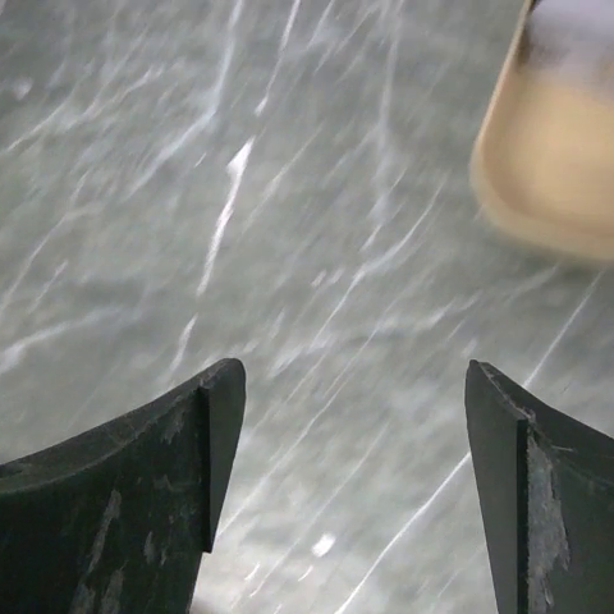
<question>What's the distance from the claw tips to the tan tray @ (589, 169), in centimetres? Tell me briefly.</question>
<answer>The tan tray @ (589, 169) sits 20.8 centimetres from the gripper's fingertips.</answer>
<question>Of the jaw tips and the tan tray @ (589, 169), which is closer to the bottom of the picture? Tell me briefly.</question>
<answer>The jaw tips are nearer the bottom of the picture than the tan tray @ (589, 169).</answer>
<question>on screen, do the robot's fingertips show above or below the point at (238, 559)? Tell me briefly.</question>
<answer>In the camera image, the robot's fingertips are above the point at (238, 559).</answer>
